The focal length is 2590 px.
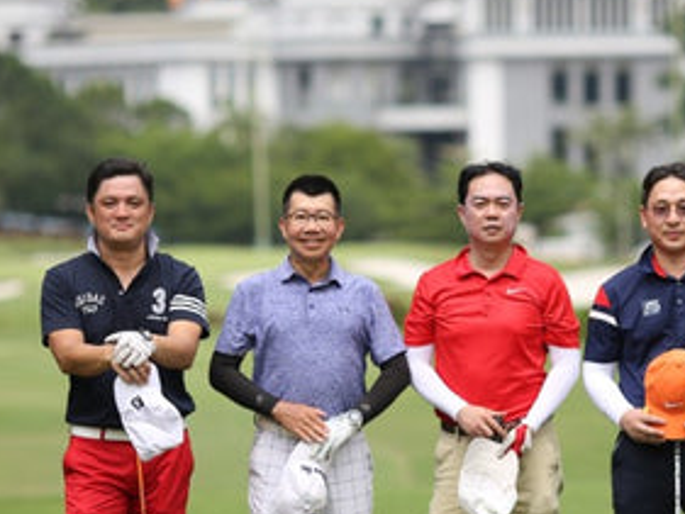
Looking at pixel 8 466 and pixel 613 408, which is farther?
pixel 8 466

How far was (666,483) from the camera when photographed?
9679 mm

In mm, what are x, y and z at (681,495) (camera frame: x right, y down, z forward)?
(1276, 900, 9690)

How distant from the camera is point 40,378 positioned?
43.3 meters

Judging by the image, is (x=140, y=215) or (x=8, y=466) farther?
(x=8, y=466)

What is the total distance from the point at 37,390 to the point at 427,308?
31006 millimetres

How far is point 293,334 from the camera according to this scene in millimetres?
9729

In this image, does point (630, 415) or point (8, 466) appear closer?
point (630, 415)

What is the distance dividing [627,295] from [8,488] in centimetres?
1654

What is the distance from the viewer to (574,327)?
32.4 ft

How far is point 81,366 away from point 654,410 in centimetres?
210

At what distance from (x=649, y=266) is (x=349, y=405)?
1.24 meters

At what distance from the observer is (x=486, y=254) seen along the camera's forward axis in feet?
31.9

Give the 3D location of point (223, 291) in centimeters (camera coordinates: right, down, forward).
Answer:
(-300, 86, 6537)

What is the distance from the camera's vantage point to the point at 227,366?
32.0ft

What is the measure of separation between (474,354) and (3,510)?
12.4 meters

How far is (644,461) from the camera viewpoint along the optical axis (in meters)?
9.66

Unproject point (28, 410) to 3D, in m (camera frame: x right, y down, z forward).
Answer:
(-4.40, 2.15, 36.45)

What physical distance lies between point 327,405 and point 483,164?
110 centimetres

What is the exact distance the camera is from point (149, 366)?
939 cm

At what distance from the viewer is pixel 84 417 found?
960 cm
